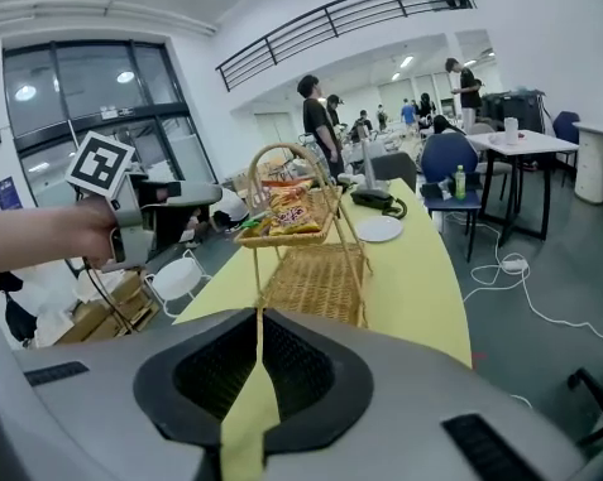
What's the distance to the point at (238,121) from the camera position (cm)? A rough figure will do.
409 centimetres, roughly.
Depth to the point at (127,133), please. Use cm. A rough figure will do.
Its depth is about 208 centimetres.
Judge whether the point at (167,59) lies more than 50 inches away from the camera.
yes
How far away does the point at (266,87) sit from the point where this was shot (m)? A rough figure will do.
About 3.43 metres from the camera.
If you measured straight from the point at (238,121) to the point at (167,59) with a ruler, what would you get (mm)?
Approximately 2280 millimetres.
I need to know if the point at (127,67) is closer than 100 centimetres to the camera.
no
